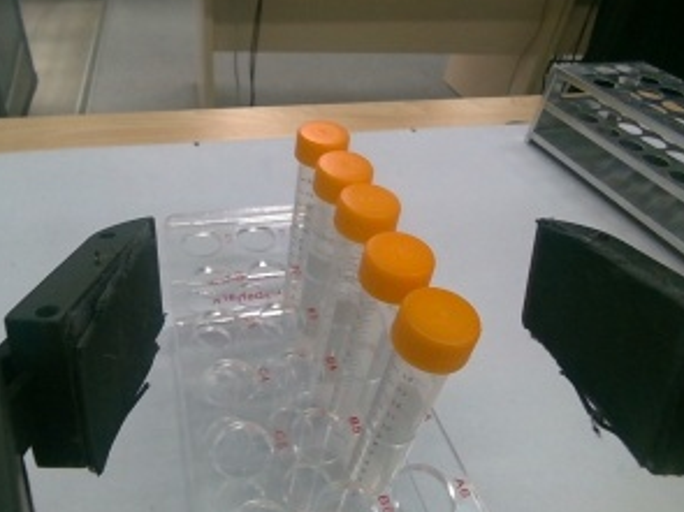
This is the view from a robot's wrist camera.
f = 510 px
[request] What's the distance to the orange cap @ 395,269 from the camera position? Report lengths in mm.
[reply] 141 mm
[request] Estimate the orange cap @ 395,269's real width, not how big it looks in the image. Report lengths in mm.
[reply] 19 mm
